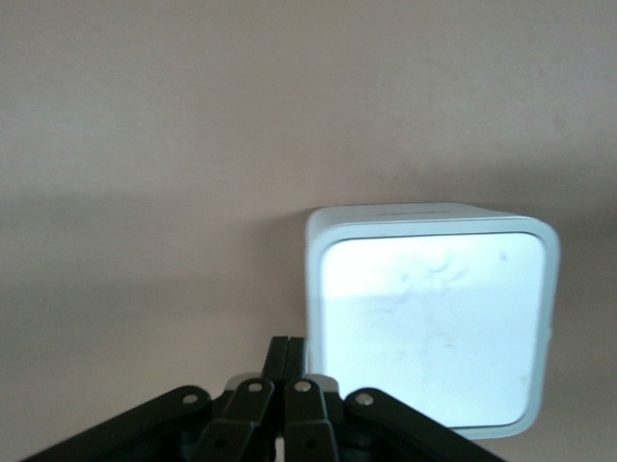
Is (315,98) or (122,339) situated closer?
(315,98)

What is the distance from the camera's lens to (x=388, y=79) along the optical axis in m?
0.30

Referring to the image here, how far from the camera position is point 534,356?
0.23 metres

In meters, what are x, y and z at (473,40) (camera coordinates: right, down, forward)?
(0.131, -0.158, 0.300)

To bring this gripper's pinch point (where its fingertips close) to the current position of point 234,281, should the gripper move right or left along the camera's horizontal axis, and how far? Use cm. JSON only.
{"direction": "left", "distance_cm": 5.9}

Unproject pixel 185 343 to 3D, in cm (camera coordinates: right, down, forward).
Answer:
(-11.7, 10.1, 34.6)

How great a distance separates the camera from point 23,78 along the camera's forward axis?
0.965ft

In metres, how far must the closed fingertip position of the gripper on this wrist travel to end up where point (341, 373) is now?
0.07

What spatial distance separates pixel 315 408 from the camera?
109 millimetres

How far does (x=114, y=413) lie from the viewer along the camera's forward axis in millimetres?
359

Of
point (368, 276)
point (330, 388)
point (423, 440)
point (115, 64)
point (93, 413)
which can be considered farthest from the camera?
point (93, 413)

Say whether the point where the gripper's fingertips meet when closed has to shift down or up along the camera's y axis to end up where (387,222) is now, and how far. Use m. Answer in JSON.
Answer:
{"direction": "up", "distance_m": 0.069}

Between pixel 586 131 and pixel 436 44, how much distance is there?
5.97 inches

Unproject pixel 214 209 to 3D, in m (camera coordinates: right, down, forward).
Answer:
(-0.083, -0.022, 0.321)

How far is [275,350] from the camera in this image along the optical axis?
0.485 ft

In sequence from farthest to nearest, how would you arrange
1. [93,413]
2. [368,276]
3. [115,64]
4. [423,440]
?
[93,413]
[115,64]
[368,276]
[423,440]

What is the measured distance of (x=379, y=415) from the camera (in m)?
0.10

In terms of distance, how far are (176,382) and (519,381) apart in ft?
0.95

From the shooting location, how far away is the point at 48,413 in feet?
1.17

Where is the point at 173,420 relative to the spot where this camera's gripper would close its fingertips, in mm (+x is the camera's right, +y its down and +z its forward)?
(-28, -11, -62)

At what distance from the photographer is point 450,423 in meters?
0.23

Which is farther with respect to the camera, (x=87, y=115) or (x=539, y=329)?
(x=87, y=115)

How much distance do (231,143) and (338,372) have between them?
0.653 ft

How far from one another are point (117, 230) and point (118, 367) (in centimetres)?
13.2

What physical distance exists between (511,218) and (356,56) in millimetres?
179

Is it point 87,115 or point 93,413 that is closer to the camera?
point 87,115

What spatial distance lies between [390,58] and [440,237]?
17.0 centimetres
